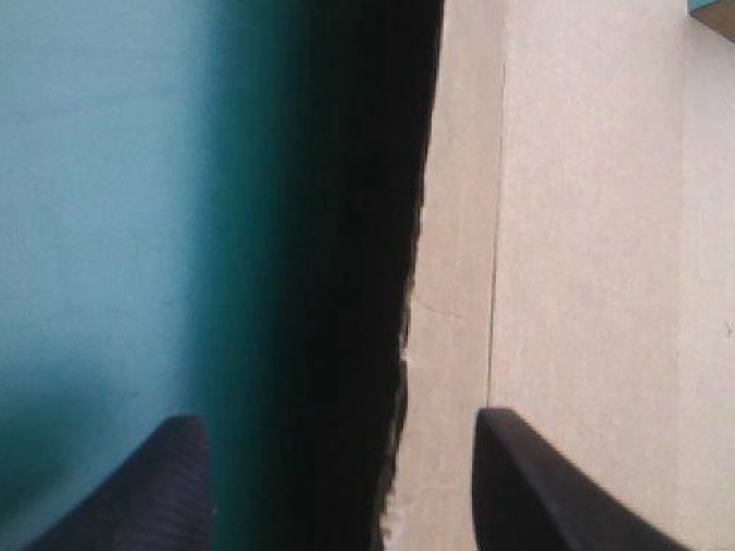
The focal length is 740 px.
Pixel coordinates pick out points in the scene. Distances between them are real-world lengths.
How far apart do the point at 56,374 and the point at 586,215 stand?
0.21 m

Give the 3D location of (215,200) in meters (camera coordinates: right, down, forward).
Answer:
(-0.032, -0.016, 0.154)

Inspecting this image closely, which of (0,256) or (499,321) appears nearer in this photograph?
(0,256)

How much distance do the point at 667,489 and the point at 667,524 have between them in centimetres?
1.5

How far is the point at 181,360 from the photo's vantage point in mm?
147

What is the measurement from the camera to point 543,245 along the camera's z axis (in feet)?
0.84

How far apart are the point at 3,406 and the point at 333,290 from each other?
8.0cm

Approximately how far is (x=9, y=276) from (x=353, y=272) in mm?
82

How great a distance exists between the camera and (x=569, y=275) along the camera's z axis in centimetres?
27.0

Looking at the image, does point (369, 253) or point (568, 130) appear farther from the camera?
point (568, 130)

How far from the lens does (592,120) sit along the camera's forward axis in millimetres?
282

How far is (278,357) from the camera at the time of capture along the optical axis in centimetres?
16.5

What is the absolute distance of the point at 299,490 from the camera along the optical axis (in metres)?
0.17

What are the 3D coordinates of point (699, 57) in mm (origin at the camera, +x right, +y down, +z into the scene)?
(158, -104, 363)

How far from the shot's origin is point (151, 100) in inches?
5.60

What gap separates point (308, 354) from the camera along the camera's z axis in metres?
0.17

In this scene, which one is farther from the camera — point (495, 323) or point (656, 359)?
point (656, 359)

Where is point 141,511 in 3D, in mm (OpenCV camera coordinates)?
(-27, 28, 86)

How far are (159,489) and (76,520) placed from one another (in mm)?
10

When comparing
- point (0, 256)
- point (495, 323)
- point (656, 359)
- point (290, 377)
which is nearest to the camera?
point (0, 256)

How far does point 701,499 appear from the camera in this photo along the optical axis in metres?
0.36

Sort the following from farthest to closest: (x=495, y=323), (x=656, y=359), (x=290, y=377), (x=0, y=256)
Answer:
(x=656, y=359) → (x=495, y=323) → (x=290, y=377) → (x=0, y=256)

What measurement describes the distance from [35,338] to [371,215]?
86 millimetres
